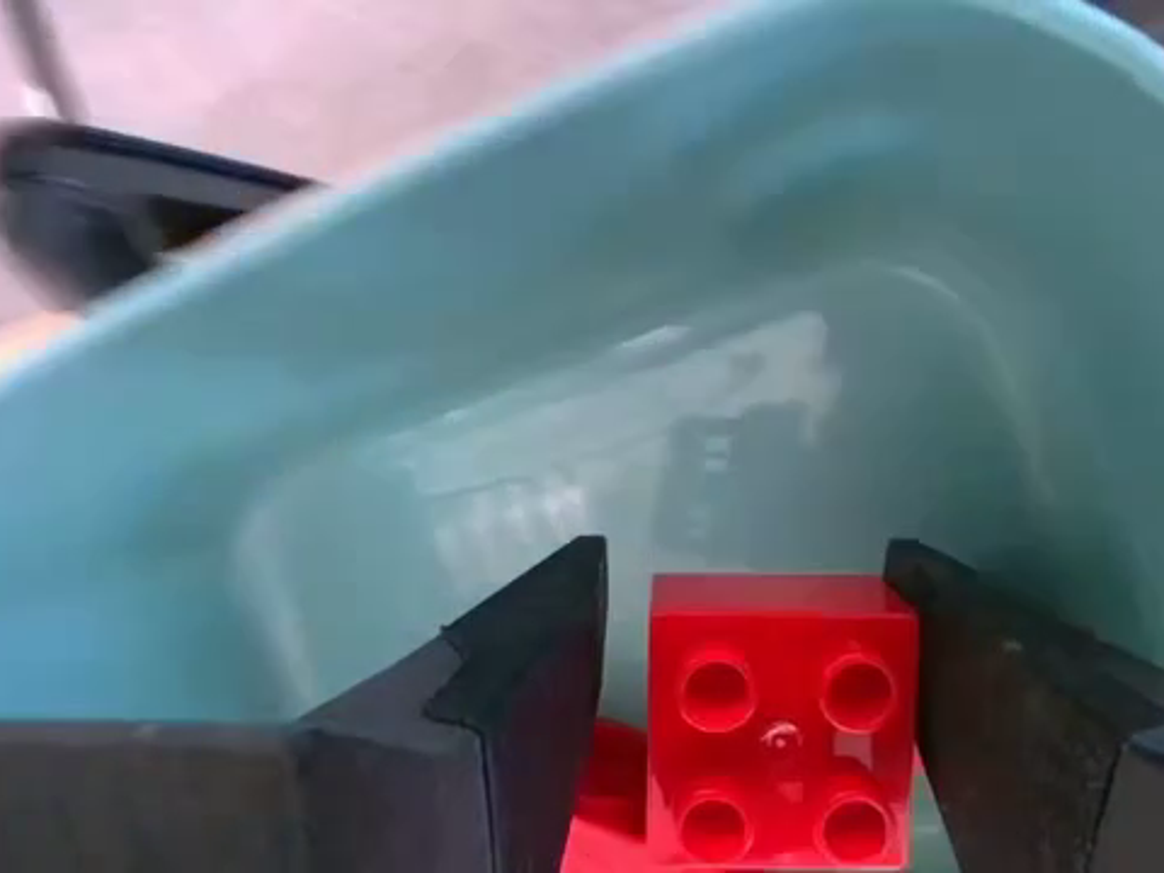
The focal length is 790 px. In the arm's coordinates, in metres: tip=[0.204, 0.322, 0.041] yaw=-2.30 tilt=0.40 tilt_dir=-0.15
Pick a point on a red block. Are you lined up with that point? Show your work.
Red block: at (782, 714)
Going straight down, the gripper lands at: (746, 581)
Offset right in the image ~ 0.006 m
Offset up in the image ~ -0.012 m
Image right, in the arm's axes = (cos(yaw), sin(yaw)) = (cos(-2.30), sin(-2.30)) = (-0.666, -0.746)
Image up, in the arm's axes = (-sin(yaw), cos(yaw)) = (0.746, -0.666)
Move = offset right * image right + offset up * image up = 0.006 * (-0.666, -0.746) + (-0.012) * (0.746, -0.666) = (-0.013, 0.004) m
Target = tip + move = (0.204, 0.322) + (-0.013, 0.004) = (0.191, 0.326) m
Length of the move = sqrt((-0.013)**2 + 0.004**2) = 0.014 m
Lined up (within 0.02 m)? 0.014 < 0.02, so yes
